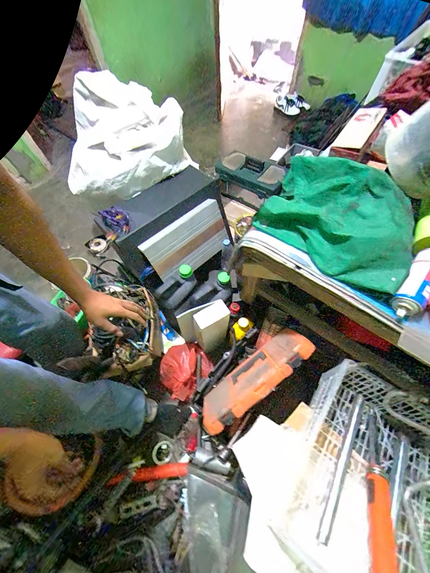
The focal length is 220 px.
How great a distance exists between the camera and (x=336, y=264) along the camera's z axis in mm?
487

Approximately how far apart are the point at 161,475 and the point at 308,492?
501mm

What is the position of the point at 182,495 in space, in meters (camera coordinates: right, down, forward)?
(-0.107, 0.691, 0.727)

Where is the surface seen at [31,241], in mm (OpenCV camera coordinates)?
(-356, -87, 426)

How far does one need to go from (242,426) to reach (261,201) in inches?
45.28

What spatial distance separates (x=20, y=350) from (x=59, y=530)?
22.36 inches

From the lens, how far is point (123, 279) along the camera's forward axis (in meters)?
1.160

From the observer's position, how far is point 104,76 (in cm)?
91.8

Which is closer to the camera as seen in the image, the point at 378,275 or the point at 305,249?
the point at 378,275

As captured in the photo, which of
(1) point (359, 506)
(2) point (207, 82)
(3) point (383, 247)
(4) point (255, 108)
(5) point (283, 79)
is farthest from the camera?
(5) point (283, 79)

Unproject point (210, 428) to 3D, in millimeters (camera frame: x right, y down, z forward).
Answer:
(-13, 412, 639)

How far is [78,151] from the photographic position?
994 mm

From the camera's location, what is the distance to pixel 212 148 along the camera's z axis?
57.18 inches

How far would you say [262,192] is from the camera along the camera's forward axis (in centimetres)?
127.8

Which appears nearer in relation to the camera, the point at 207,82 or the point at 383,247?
the point at 383,247

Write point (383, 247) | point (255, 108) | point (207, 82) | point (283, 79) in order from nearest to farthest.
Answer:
point (383, 247) < point (207, 82) < point (255, 108) < point (283, 79)

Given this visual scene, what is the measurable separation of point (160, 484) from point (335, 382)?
2.218ft

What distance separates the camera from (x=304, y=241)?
0.523 meters

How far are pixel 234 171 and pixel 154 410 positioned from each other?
4.457ft

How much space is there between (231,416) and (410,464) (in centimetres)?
47.5

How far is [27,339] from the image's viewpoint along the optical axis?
0.581m

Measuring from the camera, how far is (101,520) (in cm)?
68.3

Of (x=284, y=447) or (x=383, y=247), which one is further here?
(x=284, y=447)
